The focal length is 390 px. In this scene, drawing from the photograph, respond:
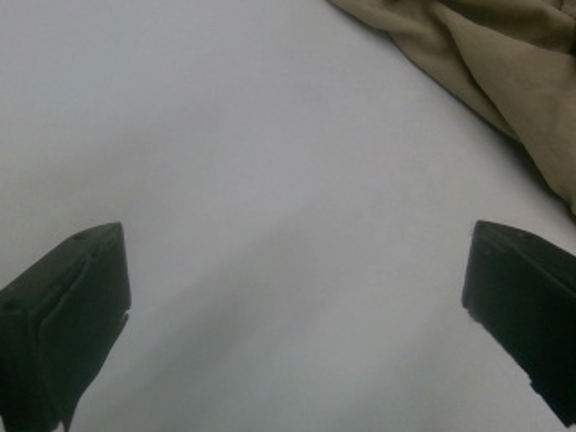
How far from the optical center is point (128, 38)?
219mm

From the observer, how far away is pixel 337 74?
24.4 cm

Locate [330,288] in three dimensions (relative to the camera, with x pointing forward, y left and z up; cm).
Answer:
(16.7, -1.7, -3.1)

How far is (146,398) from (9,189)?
0.104 metres

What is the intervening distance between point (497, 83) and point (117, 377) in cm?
25.4

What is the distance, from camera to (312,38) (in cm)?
25.8

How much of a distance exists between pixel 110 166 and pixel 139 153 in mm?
15

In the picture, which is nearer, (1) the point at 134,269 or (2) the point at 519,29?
(1) the point at 134,269

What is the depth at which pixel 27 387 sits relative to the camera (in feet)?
0.187

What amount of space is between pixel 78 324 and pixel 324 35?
9.81 inches

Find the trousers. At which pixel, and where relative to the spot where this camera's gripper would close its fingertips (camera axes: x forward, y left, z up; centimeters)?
(540, 99), offset (12.1, -14.3, 7.3)

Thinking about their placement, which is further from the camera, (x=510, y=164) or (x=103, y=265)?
(x=510, y=164)

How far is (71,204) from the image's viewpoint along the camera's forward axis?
15.8 centimetres

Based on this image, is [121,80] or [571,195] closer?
[121,80]

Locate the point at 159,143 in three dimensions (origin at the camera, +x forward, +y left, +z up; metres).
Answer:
(0.185, 0.063, 0.036)

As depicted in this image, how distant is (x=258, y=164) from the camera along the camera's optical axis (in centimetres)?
19.2

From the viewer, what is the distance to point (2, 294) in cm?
6.0

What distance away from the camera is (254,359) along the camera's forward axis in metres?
0.144
